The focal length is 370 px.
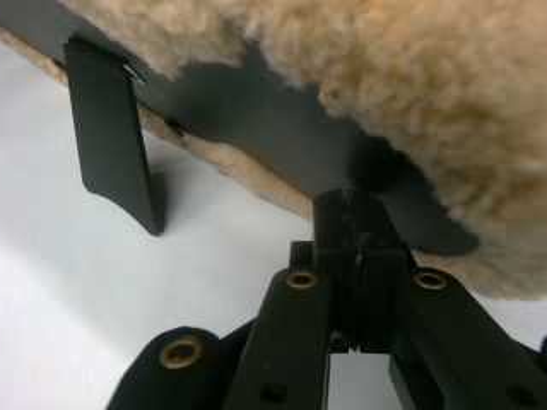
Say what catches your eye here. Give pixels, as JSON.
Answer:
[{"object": "dark flat strip", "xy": [288, 128]}]

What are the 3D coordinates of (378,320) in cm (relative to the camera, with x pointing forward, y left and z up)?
(8.0, -2.3, -2.5)

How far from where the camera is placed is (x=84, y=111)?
6.26 inches

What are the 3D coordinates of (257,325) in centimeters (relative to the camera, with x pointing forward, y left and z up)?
(6.2, 0.2, -2.0)

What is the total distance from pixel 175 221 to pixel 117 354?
2.29 inches

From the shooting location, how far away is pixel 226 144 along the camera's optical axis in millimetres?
164

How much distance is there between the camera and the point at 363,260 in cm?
7.5

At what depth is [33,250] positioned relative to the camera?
0.564 ft

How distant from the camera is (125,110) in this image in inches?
5.25

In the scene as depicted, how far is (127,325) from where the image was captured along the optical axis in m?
0.148

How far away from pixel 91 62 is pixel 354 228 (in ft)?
0.353

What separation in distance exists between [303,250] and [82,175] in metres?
0.135

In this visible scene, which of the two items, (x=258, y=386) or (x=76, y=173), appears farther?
(x=76, y=173)

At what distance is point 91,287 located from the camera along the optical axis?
6.25 inches

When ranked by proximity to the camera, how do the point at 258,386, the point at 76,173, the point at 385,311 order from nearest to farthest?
the point at 258,386
the point at 385,311
the point at 76,173

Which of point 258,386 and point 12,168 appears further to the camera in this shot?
point 12,168

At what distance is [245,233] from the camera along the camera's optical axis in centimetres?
16.5

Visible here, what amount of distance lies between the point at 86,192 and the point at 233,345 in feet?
0.488
